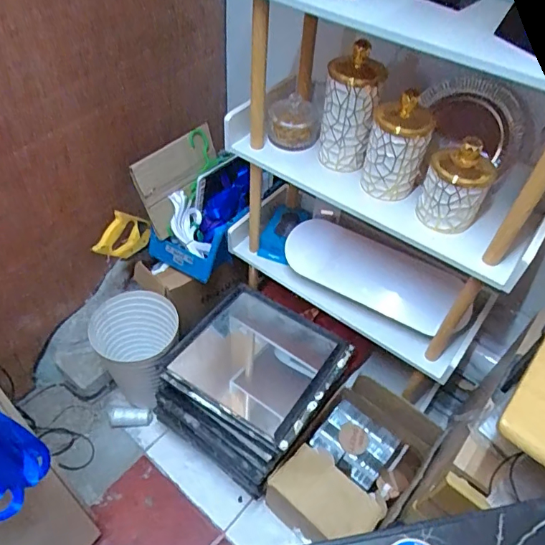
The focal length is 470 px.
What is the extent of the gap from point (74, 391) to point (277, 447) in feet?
2.22

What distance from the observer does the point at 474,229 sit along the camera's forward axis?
0.85m

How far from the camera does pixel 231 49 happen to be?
168.8cm

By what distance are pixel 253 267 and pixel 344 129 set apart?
0.48m

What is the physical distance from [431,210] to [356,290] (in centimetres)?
42.2

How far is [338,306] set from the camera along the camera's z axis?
1.18 m

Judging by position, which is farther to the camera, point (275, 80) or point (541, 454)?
point (275, 80)

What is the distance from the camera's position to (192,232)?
131.2 cm

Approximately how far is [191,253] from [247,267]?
0.533 ft

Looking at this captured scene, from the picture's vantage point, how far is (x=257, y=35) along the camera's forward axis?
914mm

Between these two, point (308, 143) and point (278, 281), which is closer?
point (308, 143)

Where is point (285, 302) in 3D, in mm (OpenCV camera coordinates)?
(34, 81, 1284)

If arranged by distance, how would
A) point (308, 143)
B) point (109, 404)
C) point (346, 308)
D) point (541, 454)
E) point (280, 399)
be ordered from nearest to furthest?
point (541, 454) → point (308, 143) → point (346, 308) → point (109, 404) → point (280, 399)

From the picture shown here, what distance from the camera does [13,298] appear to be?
49.56 inches

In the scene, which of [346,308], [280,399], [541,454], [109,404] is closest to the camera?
[541,454]

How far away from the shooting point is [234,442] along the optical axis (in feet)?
3.48

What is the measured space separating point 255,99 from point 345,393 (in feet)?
2.49

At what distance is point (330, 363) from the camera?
3.773ft

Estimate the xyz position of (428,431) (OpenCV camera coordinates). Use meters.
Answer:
(0.389, 0.396, 1.176)

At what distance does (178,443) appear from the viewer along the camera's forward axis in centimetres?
129.6

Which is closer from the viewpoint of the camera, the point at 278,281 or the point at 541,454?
the point at 541,454

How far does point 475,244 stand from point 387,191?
0.18 m

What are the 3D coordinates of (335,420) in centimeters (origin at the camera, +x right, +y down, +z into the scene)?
(16.4, 38.2, 121.6)
